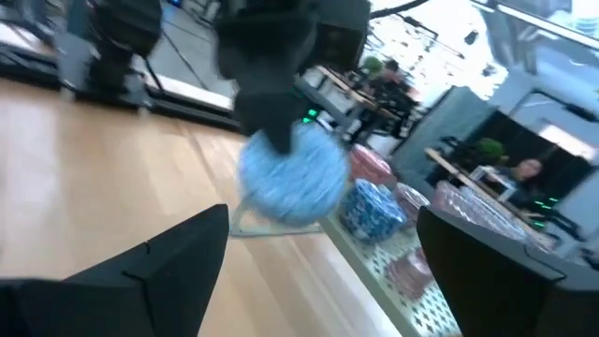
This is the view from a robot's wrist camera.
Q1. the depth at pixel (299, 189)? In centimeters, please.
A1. 17 cm

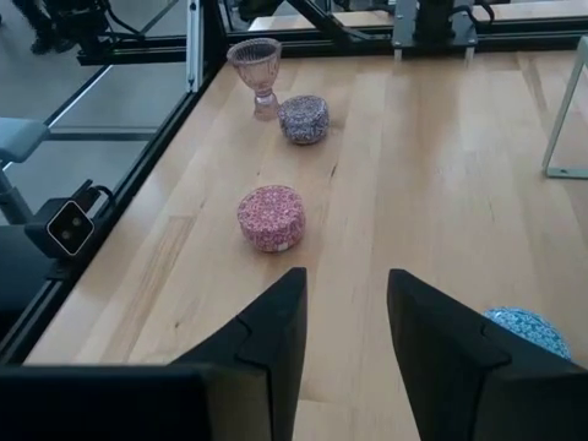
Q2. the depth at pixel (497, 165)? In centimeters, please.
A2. 42 cm

